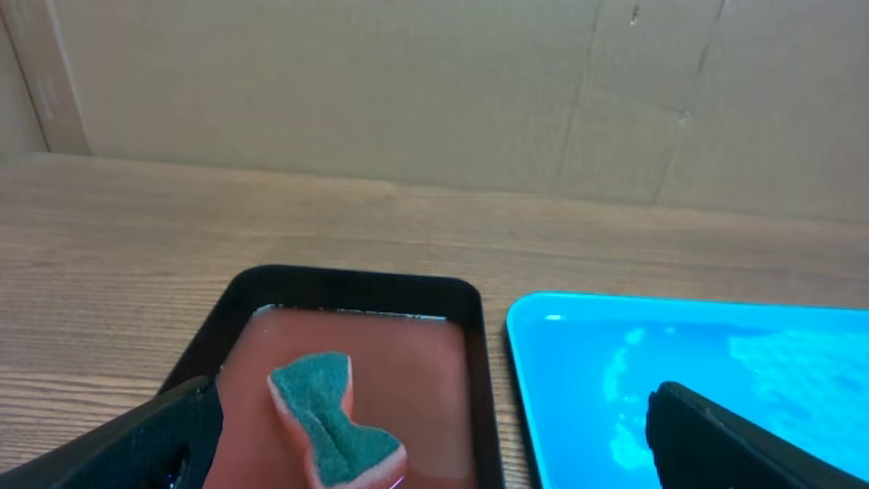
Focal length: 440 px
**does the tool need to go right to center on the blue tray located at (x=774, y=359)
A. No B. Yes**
B

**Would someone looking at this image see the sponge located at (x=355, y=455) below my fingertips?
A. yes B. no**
A

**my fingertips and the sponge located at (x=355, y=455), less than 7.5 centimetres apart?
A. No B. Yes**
A

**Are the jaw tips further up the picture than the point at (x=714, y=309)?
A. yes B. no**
B

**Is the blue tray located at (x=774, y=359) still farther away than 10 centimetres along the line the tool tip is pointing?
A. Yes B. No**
A

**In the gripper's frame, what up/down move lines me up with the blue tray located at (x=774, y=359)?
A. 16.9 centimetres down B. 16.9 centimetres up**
A

